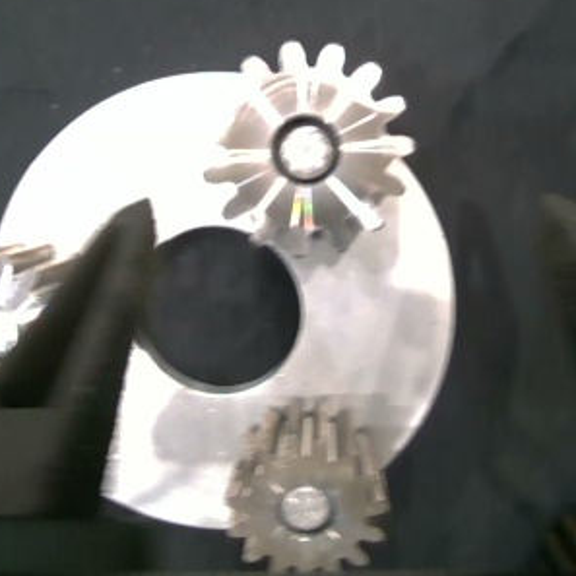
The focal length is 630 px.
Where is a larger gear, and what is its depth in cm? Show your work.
Pixel: (307, 511)
Edges: (227, 486), (384, 486)
Span in the image = 384 − 227 = 157 px
Actual span ≈ 3.9 cm
Distance = focal length × actual span / span in the image = 630 × 3.9 / 157 = 15.6 cm
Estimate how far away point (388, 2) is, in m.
0.177
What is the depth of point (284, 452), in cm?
15.7
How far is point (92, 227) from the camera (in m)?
0.181
